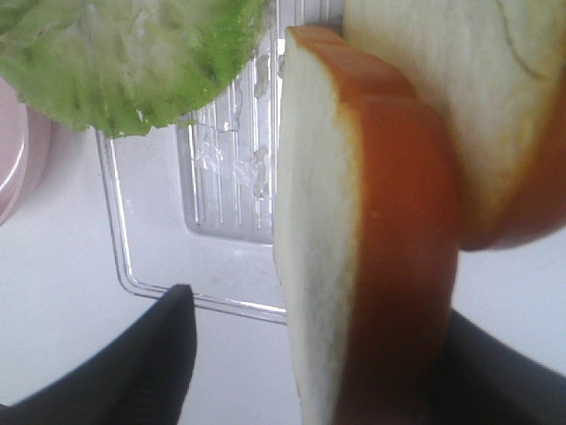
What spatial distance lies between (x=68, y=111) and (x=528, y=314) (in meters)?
0.219

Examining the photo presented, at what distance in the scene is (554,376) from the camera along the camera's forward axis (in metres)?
0.070

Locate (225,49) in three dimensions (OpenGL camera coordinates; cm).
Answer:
(-2.5, 6.5, -19.7)

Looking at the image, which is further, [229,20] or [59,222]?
[59,222]

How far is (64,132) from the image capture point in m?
0.253

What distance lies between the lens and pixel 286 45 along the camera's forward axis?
0.625ft

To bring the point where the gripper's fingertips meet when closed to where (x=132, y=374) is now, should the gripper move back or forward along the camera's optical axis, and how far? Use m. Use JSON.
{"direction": "back", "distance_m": 0.044}

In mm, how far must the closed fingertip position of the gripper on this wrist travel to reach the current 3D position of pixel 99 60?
120

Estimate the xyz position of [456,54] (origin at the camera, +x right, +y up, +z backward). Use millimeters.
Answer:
(33, 27, -84)

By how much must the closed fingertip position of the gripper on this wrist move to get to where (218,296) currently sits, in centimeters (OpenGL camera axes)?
(-3.8, -2.8, -14.2)

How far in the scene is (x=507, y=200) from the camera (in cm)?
7.0

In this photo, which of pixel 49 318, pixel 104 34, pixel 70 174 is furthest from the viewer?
pixel 49 318

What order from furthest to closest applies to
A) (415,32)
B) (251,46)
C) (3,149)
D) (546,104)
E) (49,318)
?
1. (49,318)
2. (3,149)
3. (251,46)
4. (415,32)
5. (546,104)

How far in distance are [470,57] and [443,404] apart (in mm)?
66

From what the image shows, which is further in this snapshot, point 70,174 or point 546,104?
point 70,174

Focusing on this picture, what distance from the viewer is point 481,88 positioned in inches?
3.01

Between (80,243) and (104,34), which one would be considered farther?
(80,243)

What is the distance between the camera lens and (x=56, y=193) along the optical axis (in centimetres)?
27.0

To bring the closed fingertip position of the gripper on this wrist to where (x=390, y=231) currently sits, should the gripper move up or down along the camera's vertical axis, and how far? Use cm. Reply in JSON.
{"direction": "up", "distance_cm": 2.5}

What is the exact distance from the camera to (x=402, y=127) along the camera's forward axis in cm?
8.0

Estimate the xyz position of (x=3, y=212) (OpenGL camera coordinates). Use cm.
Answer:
(-15.9, -0.9, -25.4)

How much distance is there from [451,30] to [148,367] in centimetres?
8.6

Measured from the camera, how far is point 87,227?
0.273 m

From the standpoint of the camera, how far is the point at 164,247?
0.261 m

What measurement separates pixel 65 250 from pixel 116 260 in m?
0.038

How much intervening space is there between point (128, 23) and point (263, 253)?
0.130 m

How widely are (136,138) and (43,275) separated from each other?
0.433 feet
